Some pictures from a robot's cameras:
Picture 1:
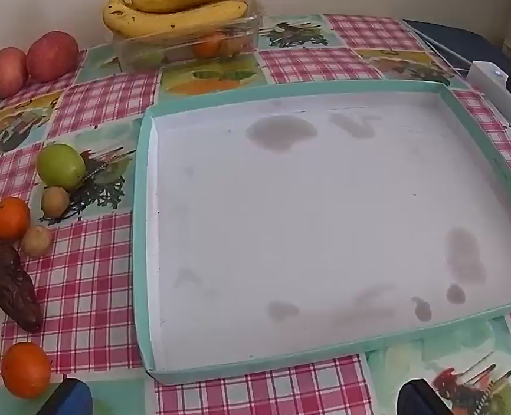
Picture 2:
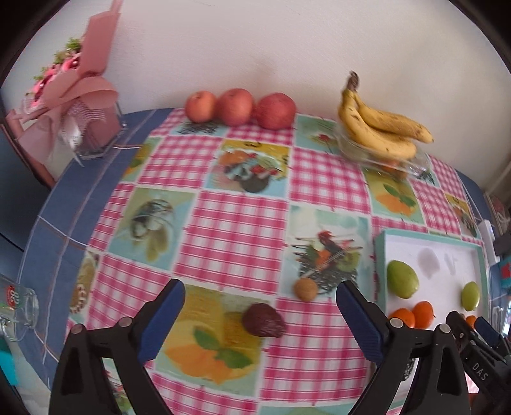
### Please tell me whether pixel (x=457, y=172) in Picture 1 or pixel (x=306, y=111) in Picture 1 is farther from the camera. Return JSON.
{"value": "pixel (x=306, y=111) in Picture 1"}

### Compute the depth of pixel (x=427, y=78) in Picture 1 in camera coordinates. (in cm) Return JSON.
{"value_cm": 37.3}

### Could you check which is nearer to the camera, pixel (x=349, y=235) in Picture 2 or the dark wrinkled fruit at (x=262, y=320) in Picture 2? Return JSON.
{"value": "dark wrinkled fruit at (x=262, y=320) in Picture 2"}

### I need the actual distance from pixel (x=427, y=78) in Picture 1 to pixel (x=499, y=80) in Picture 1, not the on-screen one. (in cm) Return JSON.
{"value_cm": 10.2}

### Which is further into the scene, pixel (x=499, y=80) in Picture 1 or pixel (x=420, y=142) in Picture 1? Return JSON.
{"value": "pixel (x=499, y=80) in Picture 1"}

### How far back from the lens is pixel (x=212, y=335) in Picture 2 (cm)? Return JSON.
{"value_cm": 17.9}

